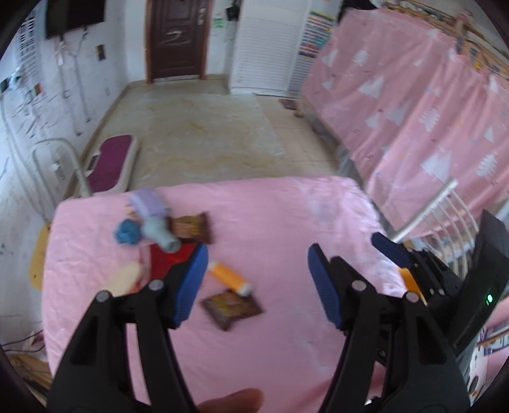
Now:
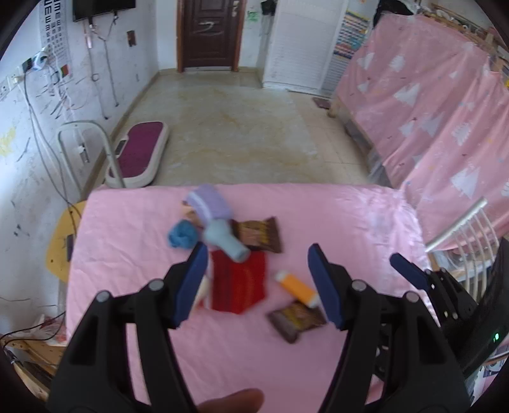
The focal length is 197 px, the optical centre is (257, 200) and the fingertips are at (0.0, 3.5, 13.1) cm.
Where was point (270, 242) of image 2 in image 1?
[201, 234]
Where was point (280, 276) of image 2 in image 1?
[210, 265]
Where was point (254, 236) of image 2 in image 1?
[186, 229]
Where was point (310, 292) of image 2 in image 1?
[240, 280]
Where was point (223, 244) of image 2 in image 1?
[157, 237]
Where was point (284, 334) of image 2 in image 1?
[218, 322]
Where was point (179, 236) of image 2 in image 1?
[122, 233]
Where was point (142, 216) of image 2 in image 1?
[98, 219]
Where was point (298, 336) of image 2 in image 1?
[232, 323]
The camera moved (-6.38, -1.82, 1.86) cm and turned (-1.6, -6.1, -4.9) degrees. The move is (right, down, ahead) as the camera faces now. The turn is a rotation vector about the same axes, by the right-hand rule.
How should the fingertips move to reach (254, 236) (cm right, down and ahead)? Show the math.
Same point in image 1: (186, 229)
Lens distortion: too large to triangulate
Estimated depth ≈ 22.5 cm
Right of the camera = (x - centre x) * depth / focal length = (254 - 257) * 22.5 / 197 = -0.3 cm
Down from the camera = (y - centre y) * depth / focal length = (236 - 200) * 22.5 / 197 = 4.1 cm
From the fingertips = (right, down, depth) - fingertips = (-0.3, 4.1, 22.5) - (0.0, 3.5, 13.1) = (-0.3, 0.6, 9.4) cm
Between the fingers? no
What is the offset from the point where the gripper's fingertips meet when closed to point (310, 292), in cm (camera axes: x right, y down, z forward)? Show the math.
Same point in image 1: (240, 280)
Lens distortion: too large to triangulate
Estimated depth ≈ 19.6 cm
Right of the camera ≈ 5.9 cm
Down from the camera ≈ 10.2 cm
From the fingertips = (right, down, depth) - fingertips = (5.9, 10.2, 19.6) - (0.0, 3.5, 13.1) = (5.9, 6.7, 6.5) cm
Between the fingers? no
